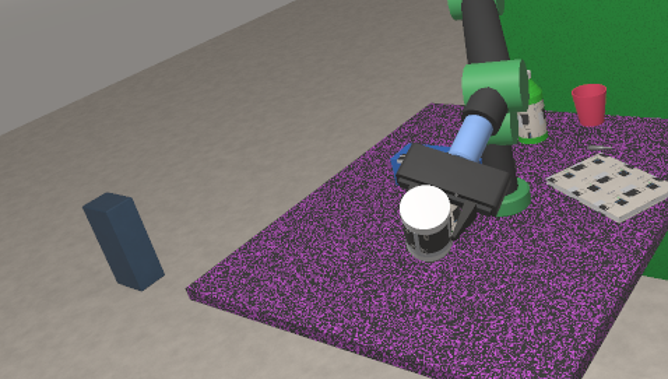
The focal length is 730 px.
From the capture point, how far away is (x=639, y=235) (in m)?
1.173

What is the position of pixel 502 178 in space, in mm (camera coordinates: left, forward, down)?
(-226, 955, -15)

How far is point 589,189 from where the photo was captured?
131.9cm

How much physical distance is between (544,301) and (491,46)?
15.73 inches

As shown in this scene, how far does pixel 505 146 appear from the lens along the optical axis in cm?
129.2

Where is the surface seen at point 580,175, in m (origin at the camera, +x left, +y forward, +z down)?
(-0.482, 1.371, -0.026)

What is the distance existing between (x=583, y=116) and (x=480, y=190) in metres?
0.730

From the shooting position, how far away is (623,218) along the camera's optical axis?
1222 mm

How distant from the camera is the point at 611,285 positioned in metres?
1.083

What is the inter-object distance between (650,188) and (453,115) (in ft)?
2.108

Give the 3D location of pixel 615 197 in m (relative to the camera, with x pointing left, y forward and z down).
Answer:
(-0.512, 1.270, 0.016)

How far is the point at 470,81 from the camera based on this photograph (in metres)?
1.033

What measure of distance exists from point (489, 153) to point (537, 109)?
29.8cm

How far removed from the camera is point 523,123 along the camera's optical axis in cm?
155.2

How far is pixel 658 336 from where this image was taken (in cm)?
192.3

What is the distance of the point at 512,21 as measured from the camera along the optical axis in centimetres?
201.4
